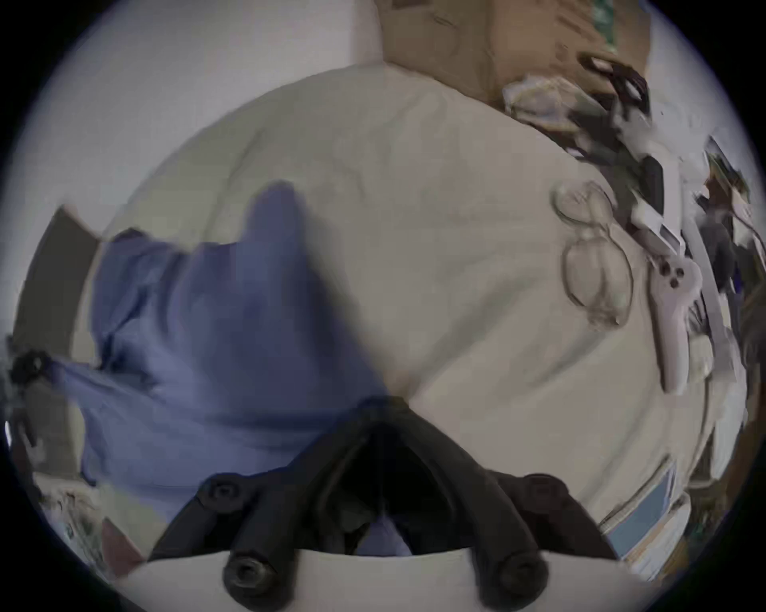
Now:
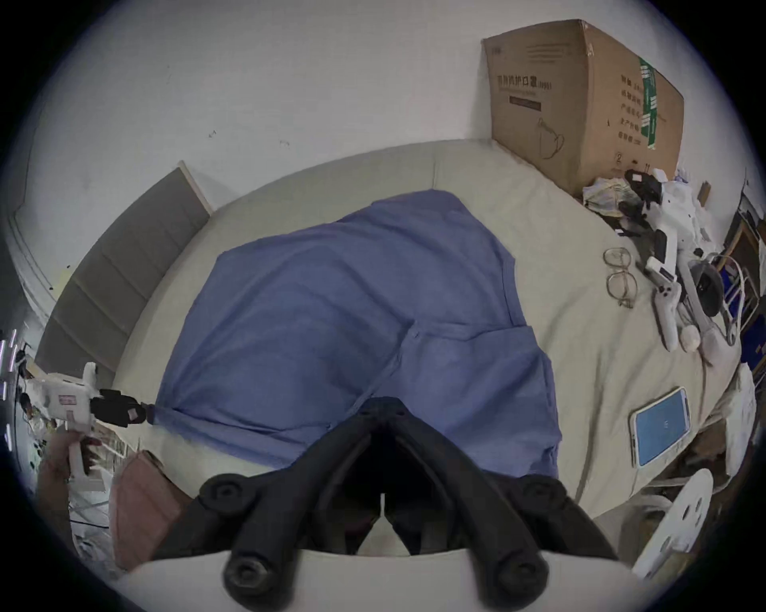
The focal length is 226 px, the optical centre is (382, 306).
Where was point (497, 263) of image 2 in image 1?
[272, 265]
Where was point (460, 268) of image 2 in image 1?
[211, 295]
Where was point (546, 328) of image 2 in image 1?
hidden
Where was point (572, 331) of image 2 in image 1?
hidden
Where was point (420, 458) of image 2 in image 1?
on the gripper
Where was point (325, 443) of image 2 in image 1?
on the gripper
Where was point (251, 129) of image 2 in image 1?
out of view
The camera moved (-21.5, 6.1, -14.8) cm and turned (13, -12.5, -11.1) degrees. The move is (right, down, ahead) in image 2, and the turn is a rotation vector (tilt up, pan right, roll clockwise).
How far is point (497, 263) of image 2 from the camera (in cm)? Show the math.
Same point in image 1: (272, 265)
Lens distortion: too large to triangulate
Depth by eye ≈ 31.2 cm
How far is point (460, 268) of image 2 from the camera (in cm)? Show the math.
Same point in image 1: (211, 295)
Lens distortion: too large to triangulate
Depth by eye ≈ 32.0 cm
